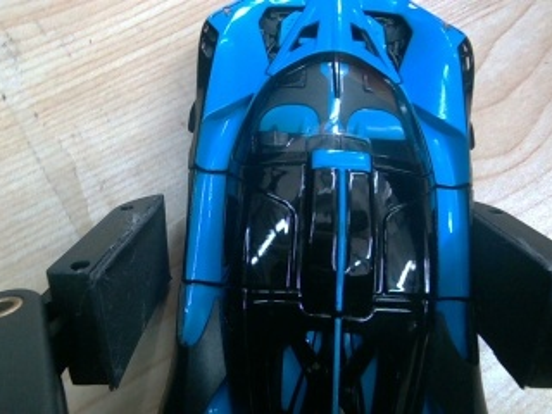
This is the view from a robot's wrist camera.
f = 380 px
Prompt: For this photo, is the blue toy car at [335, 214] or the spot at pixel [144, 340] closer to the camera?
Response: The blue toy car at [335, 214]

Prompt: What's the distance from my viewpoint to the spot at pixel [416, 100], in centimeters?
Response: 8.0 cm

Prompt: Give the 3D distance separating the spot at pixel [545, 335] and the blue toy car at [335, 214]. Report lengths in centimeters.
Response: 4.0 cm

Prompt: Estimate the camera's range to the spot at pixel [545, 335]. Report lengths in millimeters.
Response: 63 mm

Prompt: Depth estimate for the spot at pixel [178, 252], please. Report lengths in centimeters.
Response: 9.4 cm

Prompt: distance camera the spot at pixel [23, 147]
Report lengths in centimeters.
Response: 11.1 cm

